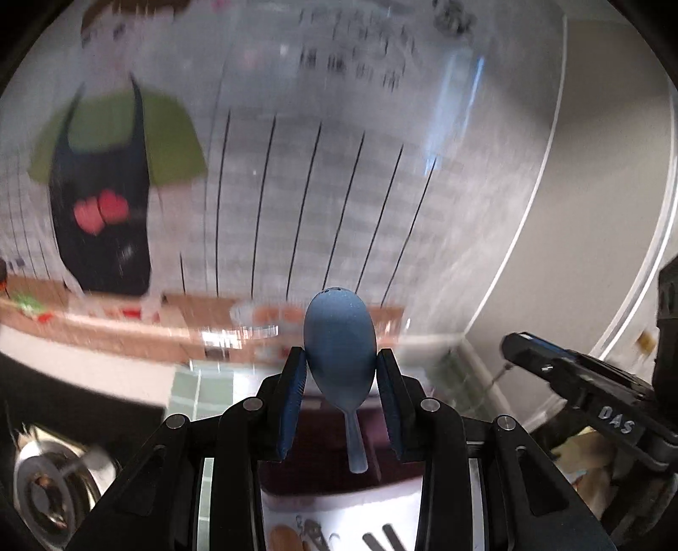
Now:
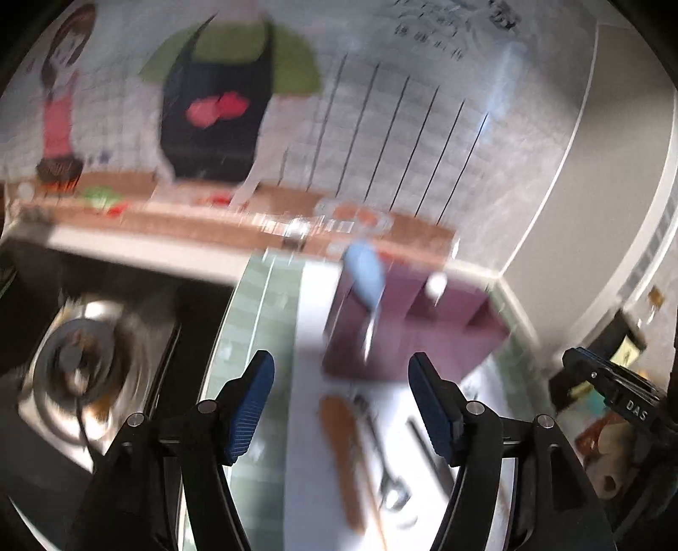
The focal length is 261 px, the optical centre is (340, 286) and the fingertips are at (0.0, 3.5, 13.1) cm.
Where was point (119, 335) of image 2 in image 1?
[70, 478]
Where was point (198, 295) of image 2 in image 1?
[132, 424]
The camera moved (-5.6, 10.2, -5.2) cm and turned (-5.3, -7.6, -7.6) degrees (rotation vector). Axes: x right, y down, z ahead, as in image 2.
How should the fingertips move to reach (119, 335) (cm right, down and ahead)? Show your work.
Match in image 1: (70, 478)
Lens distortion: too large to triangulate
Estimated depth ≈ 21.2 cm
Right of the camera ≈ -24.9 cm
Down from the camera ≈ 5.5 cm
From the fingertips = (right, down, depth) - fingertips = (-24.9, 5.5, 21.2) - (0.0, 3.5, 13.1) = (-24.9, 2.0, 8.1) cm
Would closing now pinch that exact spot? no
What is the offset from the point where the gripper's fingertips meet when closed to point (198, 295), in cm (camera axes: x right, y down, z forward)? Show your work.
Match in image 1: (132, 424)
Lens distortion: too large to triangulate
Estimated depth ≈ 29.6 cm
Right of the camera ≈ -17.9 cm
Down from the camera ≈ 1.1 cm
From the fingertips = (right, down, depth) - fingertips = (-17.9, 1.1, 29.6) - (0.0, 3.5, 13.1) = (-17.9, -2.4, 16.5) cm
Would closing now pinch that exact spot? no
